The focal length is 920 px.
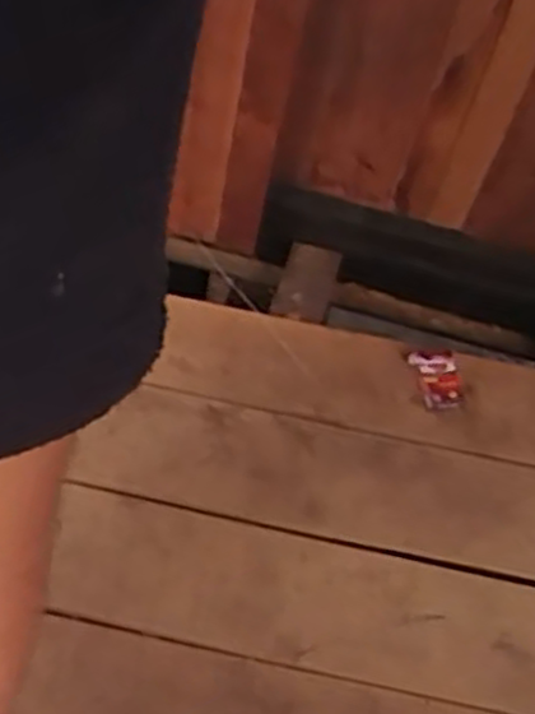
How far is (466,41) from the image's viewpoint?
53.49 inches

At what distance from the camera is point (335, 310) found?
164.0cm

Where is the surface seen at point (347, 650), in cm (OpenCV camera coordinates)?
(10.5, 38.1, 116.8)

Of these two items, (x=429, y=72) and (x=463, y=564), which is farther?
(x=429, y=72)

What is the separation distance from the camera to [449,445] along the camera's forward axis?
1.379 meters

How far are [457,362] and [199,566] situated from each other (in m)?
0.544

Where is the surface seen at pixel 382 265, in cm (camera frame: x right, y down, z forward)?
(19.7, -15.3, 164.2)

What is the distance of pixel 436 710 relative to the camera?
3.715ft

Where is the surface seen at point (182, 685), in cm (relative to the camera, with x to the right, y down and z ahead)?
(-10.4, 40.5, 109.3)

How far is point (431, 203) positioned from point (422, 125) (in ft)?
0.402

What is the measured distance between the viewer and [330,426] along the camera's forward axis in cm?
141.3

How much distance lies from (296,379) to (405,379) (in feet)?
0.559

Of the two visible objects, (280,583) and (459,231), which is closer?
(280,583)

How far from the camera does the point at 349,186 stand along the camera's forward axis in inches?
60.63

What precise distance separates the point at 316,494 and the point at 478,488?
0.771 feet

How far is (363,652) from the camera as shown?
45.93 inches

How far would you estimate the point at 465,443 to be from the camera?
54.36 inches

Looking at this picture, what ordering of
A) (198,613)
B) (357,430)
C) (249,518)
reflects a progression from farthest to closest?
1. (357,430)
2. (249,518)
3. (198,613)

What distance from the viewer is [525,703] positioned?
113.6cm

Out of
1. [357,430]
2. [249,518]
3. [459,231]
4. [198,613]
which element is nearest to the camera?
[198,613]

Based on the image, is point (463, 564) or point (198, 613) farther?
point (463, 564)

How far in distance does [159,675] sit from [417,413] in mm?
570

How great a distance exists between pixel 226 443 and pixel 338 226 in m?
0.461
